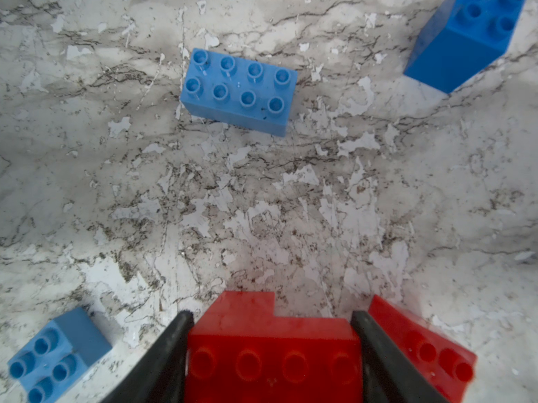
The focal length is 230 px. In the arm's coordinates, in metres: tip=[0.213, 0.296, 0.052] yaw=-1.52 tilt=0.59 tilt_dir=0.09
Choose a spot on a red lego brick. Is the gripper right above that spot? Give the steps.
Red lego brick: pixel (274, 351)
Spot straight below the gripper: (268, 327)
Error right in the image: about 0.002 m
Error up in the image: about 0.000 m
Image right, in the arm's axes = (cos(yaw), sin(yaw)) = (cos(-1.52), sin(-1.52)) = (0.051, -0.999)
Image up, in the arm's axes = (-sin(yaw), cos(yaw)) = (0.999, 0.051)
Move = error right * image right + error up * image up = 0.002 * (0.051, -0.999) + 0.000 * (0.999, 0.051) = (0.000, -0.002) m
New position = tip + move = (0.213, 0.296) + (0.000, -0.002) = (0.213, 0.294) m
Distance to move = sqrt(0.000^2 + (-0.002)^2) = 0.002 m
Lined up (within 0.02 m)? 0.002 < 0.02, so yes
